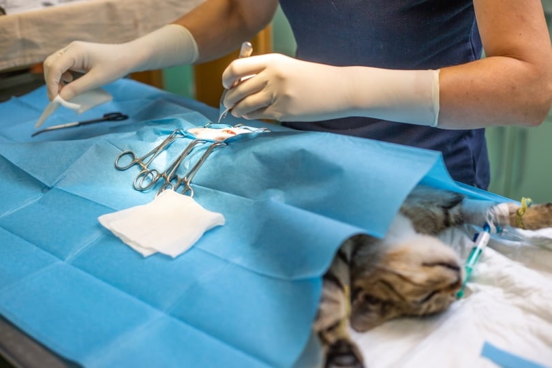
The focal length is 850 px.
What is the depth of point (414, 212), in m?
0.91
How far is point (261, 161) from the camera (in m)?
0.95
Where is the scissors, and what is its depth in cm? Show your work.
Location: (85, 122)
Edges: (31, 134), (127, 115)
Size in pixels = √((127 − 31)² + (134 − 115)²) = 98 px
Real size ≈ 14.6 cm
Depth = focal length × real size ÷ size in pixels = 850 × 14.6 ÷ 98 = 126.6 cm
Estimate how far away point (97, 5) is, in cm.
126.8
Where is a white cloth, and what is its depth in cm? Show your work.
Location: (162, 224)
Edges: (105, 227), (223, 219)
Size in pixels = √((223 − 105)² + (227 − 219)²) = 118 px
Real size ≈ 12.6 cm
Depth = focal length × real size ÷ size in pixels = 850 × 12.6 ÷ 118 = 90.8 cm
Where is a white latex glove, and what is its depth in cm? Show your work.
Location: (328, 90)
Edges: (222, 82), (437, 97)
Size in pixels = √((437 − 222)² + (97 − 82)²) = 216 px
Real size ≈ 23.8 cm
Depth = focal length × real size ÷ size in pixels = 850 × 23.8 ÷ 216 = 93.7 cm
